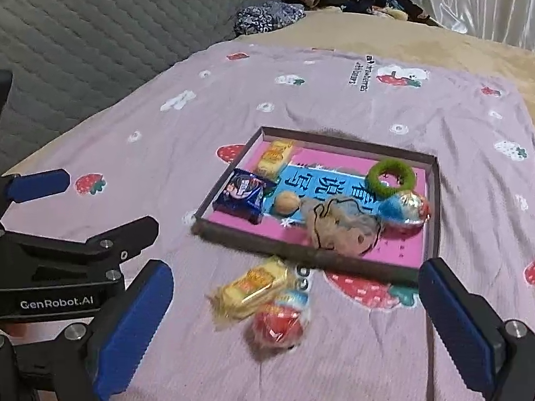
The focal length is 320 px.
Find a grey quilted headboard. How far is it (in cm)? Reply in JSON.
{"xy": [88, 1], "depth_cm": 62.1}
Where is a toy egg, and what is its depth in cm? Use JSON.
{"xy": [404, 211], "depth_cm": 38.0}
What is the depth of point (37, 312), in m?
0.10
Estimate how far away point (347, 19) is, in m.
1.41
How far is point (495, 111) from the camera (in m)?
0.66
